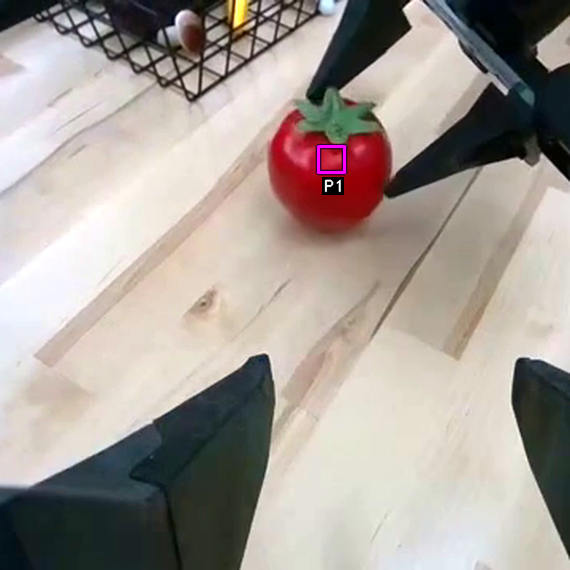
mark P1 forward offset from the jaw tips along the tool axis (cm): 17
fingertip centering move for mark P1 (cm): left: 2 and up: 3
